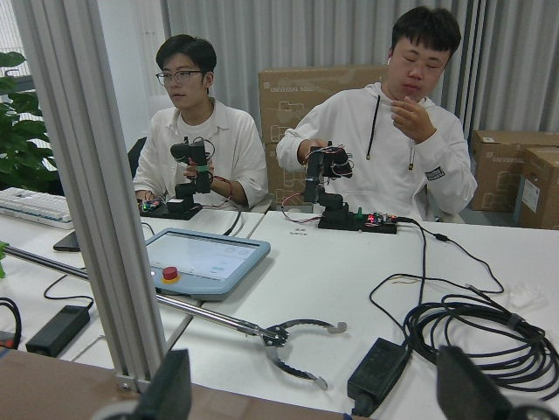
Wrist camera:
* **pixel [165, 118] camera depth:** 1.52m
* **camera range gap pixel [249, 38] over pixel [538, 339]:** 2.50m
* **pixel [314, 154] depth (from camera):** 1.06m
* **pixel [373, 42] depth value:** 2.97m
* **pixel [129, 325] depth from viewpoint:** 0.44m
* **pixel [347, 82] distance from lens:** 2.77m
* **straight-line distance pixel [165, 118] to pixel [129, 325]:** 1.20m
